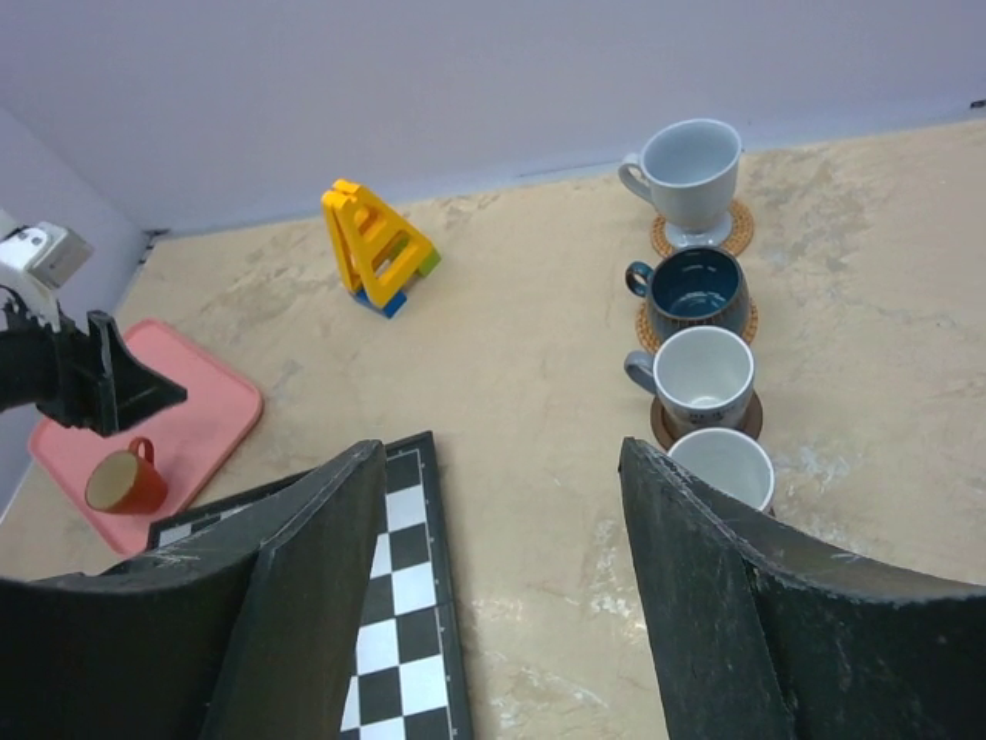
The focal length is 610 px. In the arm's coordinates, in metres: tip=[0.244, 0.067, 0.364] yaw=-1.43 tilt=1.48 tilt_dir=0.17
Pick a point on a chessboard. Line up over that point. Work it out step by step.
Chessboard: at (405, 694)
Going straight down, the gripper lands at: (666, 673)
Error right in the picture ~ -0.191 m
Error up in the picture ~ -0.007 m
Picture right, in the arm's axes = (cos(yaw), sin(yaw)) = (cos(-1.43), sin(-1.43)) = (0.140, -0.990)
Picture up, in the arm's axes = (-sin(yaw), cos(yaw)) = (0.990, 0.140)
Move = error right * picture right + error up * picture up = -0.191 * (0.140, -0.990) + (-0.007) * (0.990, 0.140) = (-0.034, 0.188) m
New position = tip + move = (0.244, 0.067) + (-0.034, 0.188) = (0.210, 0.255) m
Distance to move = sqrt((-0.034)**2 + 0.188**2) = 0.191 m
Lined up to begin with (within 0.02 m)? 0.191 >= 0.02, so no
